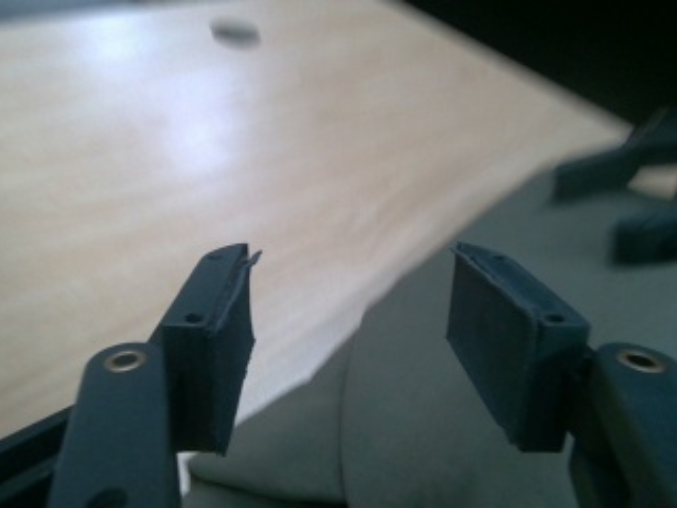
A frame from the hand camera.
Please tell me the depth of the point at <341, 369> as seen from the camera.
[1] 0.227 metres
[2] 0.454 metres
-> 1
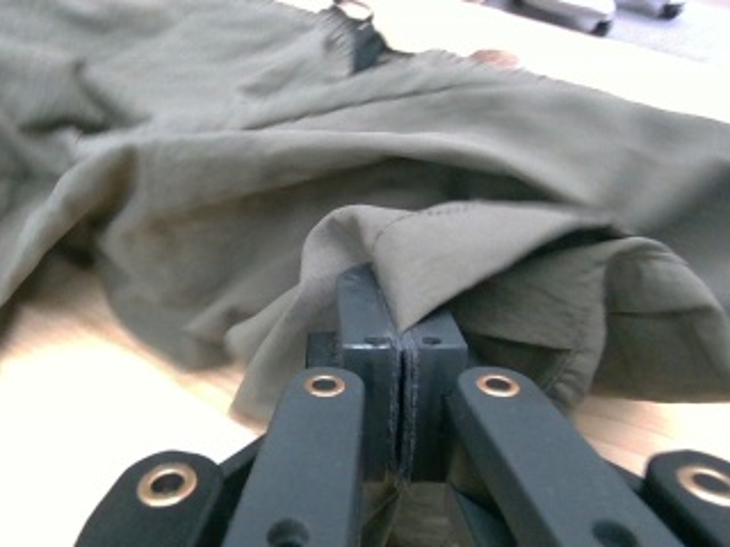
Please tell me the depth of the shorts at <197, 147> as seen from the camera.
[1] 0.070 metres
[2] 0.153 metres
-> 2
